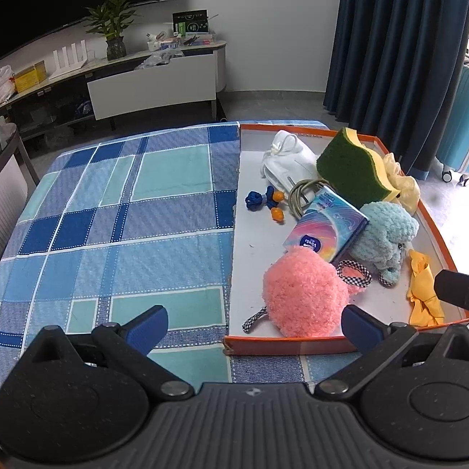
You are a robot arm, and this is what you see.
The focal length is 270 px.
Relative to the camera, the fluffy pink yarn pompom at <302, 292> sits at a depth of 7.4 in.
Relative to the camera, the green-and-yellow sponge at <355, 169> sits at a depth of 11.3 in.
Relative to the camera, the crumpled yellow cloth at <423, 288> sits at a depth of 9.0 in.
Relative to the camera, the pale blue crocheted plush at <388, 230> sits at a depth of 8.9 in.
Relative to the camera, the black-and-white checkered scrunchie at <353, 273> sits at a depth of 9.0 in.
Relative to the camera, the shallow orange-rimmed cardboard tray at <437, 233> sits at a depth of 10.2 in.
